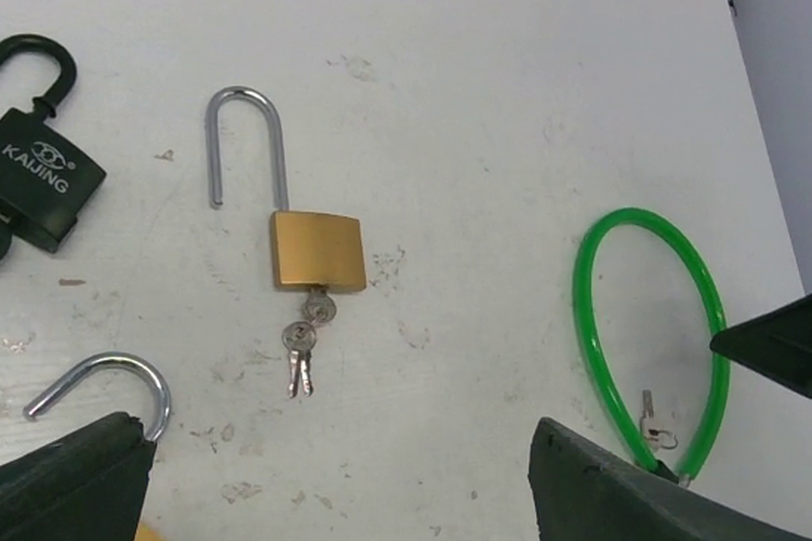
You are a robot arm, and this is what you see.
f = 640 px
Query: After turning this image a quarter turn clockwise, is the key at <300, 332> below or above the black padlock?
Result: Below
Query: Which side of the gripper, left or right, faces toward the black padlock in the camera image?
Result: Left
Query: If detections are sorted by top-left-origin y in ascending order, which comes first, the key at <300, 332> or the black padlock?
Result: The black padlock
